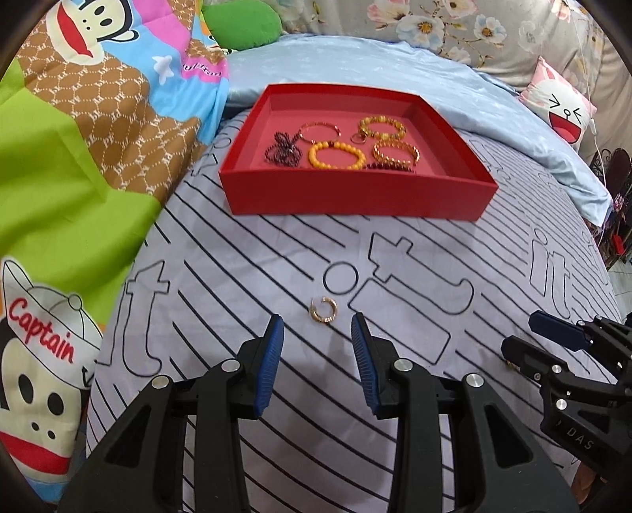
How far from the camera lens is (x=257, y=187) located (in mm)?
177

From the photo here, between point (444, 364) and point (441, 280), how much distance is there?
6.6 cm

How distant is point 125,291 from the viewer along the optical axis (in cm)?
15.7

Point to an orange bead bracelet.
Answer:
[337,155]

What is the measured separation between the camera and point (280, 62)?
16.68 inches

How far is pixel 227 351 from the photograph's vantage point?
0.141 meters

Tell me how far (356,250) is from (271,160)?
13.9 cm

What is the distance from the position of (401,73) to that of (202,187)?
1.720ft

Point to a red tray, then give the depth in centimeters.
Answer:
[355, 197], 18.7 centimeters

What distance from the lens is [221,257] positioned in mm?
179

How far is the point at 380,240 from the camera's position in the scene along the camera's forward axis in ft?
0.629

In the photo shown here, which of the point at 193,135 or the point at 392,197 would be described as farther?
the point at 193,135

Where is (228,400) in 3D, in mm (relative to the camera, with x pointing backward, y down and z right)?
(-61, 43, -26)

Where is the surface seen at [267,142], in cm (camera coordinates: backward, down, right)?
(-27.2, -14.1, -5.9)

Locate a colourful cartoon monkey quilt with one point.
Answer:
(79, 138)

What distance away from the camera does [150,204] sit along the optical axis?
207 millimetres

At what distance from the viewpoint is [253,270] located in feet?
0.571

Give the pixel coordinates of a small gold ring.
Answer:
(323,309)

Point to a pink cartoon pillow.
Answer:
(560, 106)

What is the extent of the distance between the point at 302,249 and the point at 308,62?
49.6 cm

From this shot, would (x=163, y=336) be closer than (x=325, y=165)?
Yes

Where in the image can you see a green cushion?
(241, 23)
